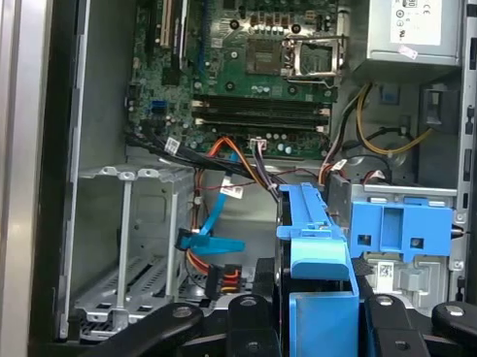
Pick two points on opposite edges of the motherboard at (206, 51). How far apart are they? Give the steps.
True span ≈ 24.8 cm
Edge pixels: (134, 44), (341, 64)
Apparent span = √((341 − 134)² + (64 − 44)²) = 208 px
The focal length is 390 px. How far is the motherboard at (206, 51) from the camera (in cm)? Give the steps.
Depth = focal length × true span / apparent span = 390 × 24.8 / 208 = 46.5 cm
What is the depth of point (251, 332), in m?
0.095
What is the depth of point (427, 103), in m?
0.330
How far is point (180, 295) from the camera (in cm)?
38.6
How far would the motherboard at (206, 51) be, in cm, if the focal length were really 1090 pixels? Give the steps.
Depth = focal length × true span / apparent span = 1090 × 24.8 / 208 = 130.0 cm
